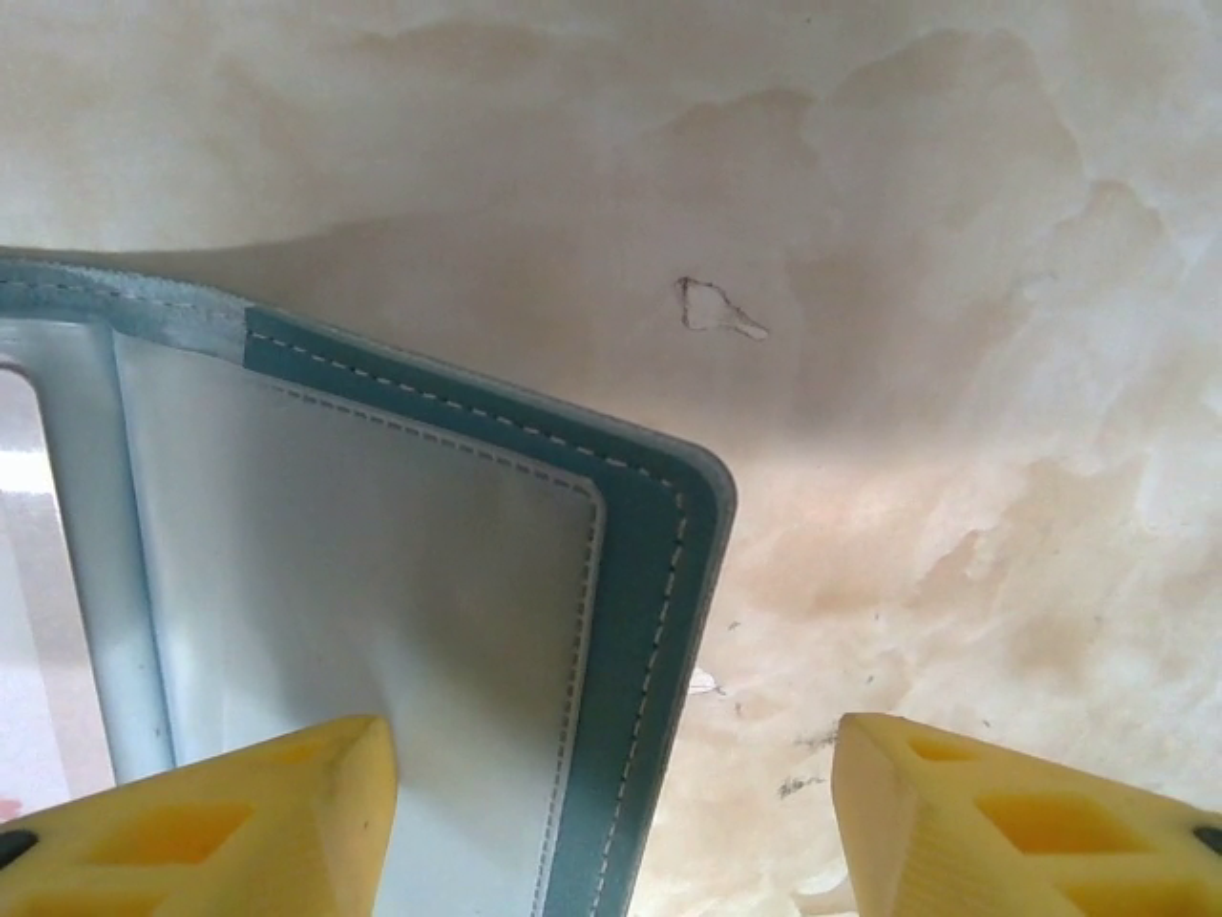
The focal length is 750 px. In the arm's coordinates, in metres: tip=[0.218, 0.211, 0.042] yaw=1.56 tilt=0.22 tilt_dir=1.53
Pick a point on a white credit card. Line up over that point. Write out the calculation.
White credit card: at (52, 730)
Spot straight below the gripper: (616, 750)
Error right in the picture ≈ -0.075 m
Error up in the picture ≈ -0.006 m (as if seen from straight overhead; perspective puts the point's pixel above the landing spot)
Picture right, in the arm's axes = (cos(yaw), sin(yaw)) = (cos(1.56), sin(1.56)) = (0.011, 1.000)
Picture up, in the arm's axes = (-sin(yaw), cos(yaw)) = (-1.000, 0.011)
Move = error right × picture right + error up × picture up = -0.075 × (0.011, 1.000) + (-0.006) × (-1.000, 0.011) = (0.005, -0.075) m
Target = tip + move = (0.218, 0.211) + (0.005, -0.075) = (0.223, 0.136) m
Length of the move = √(0.005² + (-0.075)²) = 0.075 m
Lined up before moving (within 0.02 m)? 0.075 ≥ 0.02, so no
